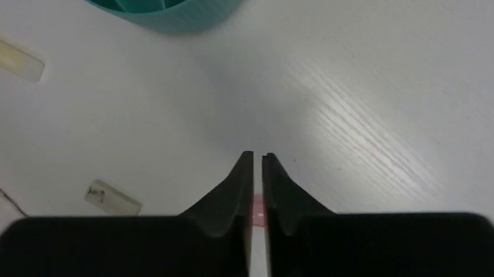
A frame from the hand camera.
With respect to the fingers, the yellow marker is located on the left.
The forward offset of the yellow marker from the gripper's fingertips along the gripper's axis is 18.2 cm.
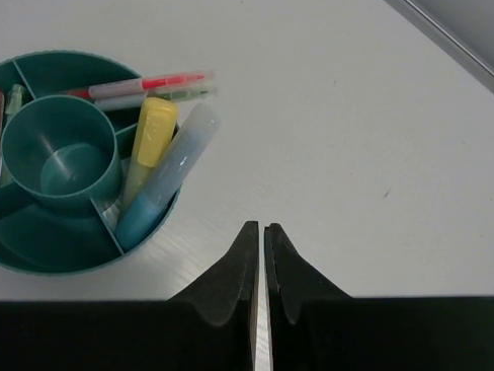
With respect to the fingers, the yellow marker at (158, 113) is located on the left.
The forward offset of the yellow marker at (158, 113) from the gripper's fingertips along the gripper's axis is 11.7 cm.
